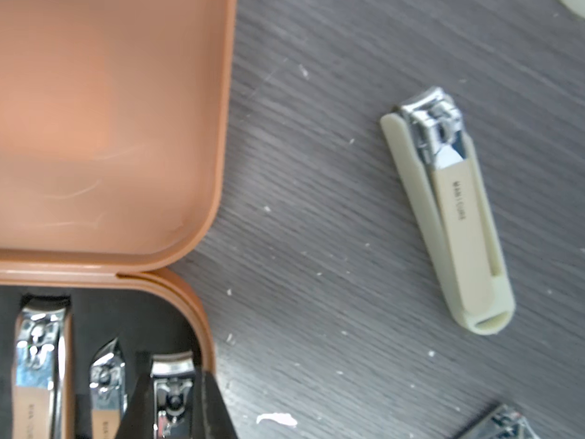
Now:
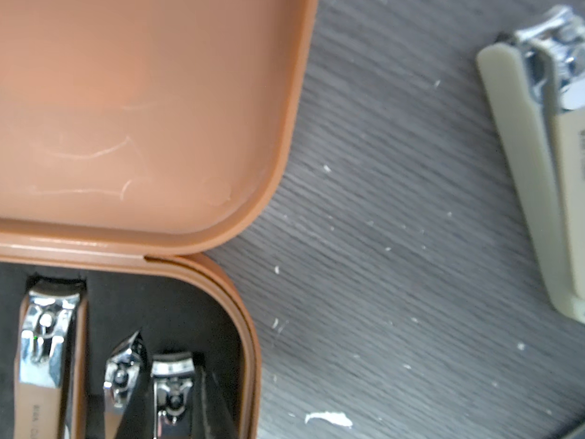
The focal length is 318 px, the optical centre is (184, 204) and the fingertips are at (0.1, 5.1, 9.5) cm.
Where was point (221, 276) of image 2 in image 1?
[183, 289]
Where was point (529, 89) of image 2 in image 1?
[415, 149]
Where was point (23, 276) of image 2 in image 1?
[17, 296]
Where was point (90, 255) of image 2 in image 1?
[72, 276]
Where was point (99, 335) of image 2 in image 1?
[82, 342]
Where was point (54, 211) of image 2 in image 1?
[40, 240]
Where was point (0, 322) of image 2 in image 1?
out of view
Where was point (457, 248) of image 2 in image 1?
[375, 273]
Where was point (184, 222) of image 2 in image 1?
[146, 244]
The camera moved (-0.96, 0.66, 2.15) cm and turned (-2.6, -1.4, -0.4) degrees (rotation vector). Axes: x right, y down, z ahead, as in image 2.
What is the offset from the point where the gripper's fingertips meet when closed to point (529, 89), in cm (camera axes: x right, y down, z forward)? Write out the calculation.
Match in image 1: (415, 149)
Lens distortion: small
Without the rotation = (415, 149) rotated by (2.6, 1.4, 0.4) degrees = (430, 135)
Disparity in x = 430 − 529 = -99 px
Pixels from centre = 430 − 184 = 246 px
Depth = (focal length × move right − pixels from centre × move ahead) / disparity = (318 × (-0.96) − 246 × 2.15) / (-99) = (-305.28 − 528.9) / (-99) = -834.18 / (-99) = 8.4 cm
Right of the camera ≈ 9.2 cm
Down from the camera ≈ -2.9 cm
From the fingertips = (right, down, depth) − fingertips = (9.2, -2.9, 8.4) − (0.1, 5.1, 9.5) = (9.1, -8.0, -1.1) cm
Would the fingertips close on that exact spot? no
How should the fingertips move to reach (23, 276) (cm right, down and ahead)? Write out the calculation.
Match in image 1: (17, 296)
Lens distortion: small
Without the rotation = (17, 296) rotated by (2.6, 1.4, 0.4) degrees = (28, 278)
Disparity in x = 28 − 23 = 5 px, too small to triangulate
Estimated depth ≈ 8.8 cm
Right of the camera = (x − centre x) × depth / focal length = (23 − 184) × 8.8 / 318 = -4.5 cm
Down from the camera = (y − centre y) × depth / focal length = (276 − 204) × 8.8 / 318 = 2.0 cm
From the fingertips = (right, down, depth) − fingertips = (-4.5, 2.0, 8.8) − (0.1, 5.1, 9.5) = (-4.6, -3.1, -0.7) cm
Would the fingertips close on that exact spot? no
